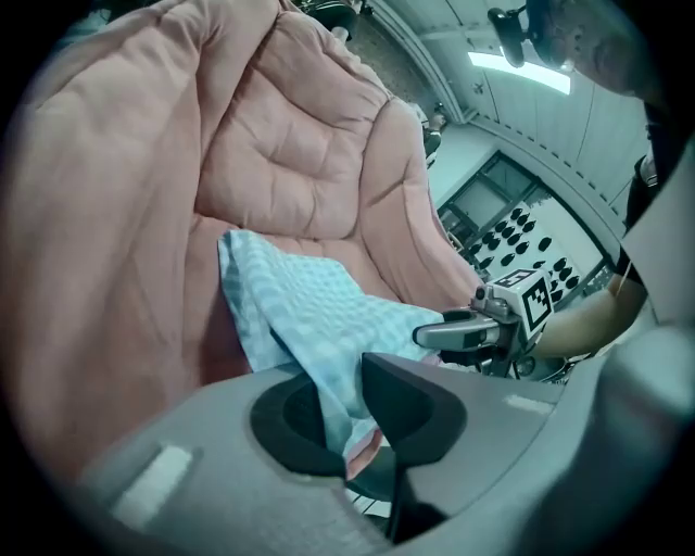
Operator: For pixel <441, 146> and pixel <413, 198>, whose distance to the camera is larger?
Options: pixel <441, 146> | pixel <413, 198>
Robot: pixel <441, 146>
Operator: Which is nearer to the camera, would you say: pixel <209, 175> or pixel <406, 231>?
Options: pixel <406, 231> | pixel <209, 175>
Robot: pixel <209, 175>
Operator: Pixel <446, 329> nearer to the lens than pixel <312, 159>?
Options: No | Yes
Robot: Yes
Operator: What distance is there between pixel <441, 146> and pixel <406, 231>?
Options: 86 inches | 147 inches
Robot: 147 inches
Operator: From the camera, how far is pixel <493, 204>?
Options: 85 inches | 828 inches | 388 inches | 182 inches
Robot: 85 inches
